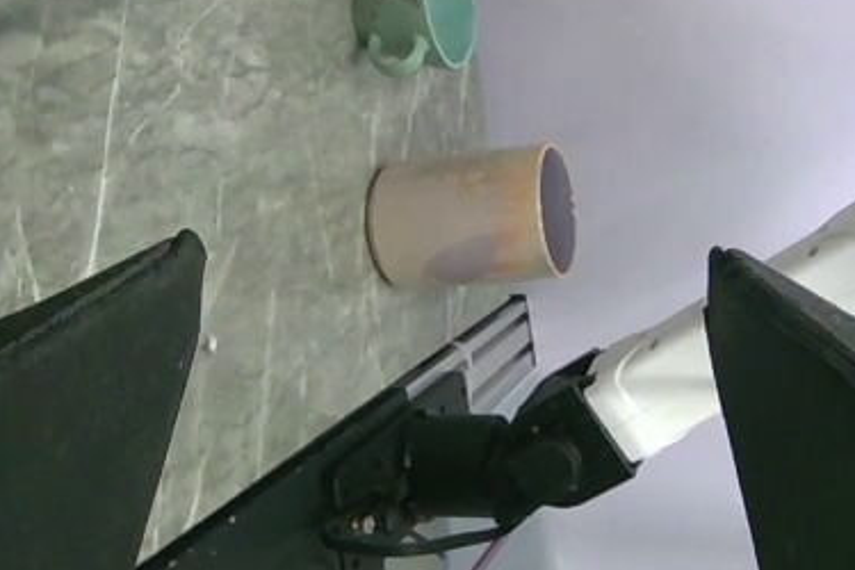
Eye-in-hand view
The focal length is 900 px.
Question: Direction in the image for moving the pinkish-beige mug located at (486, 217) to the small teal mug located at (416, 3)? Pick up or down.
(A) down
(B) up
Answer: (B)

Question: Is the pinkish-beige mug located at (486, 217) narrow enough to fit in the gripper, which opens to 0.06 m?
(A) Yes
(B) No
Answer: (B)

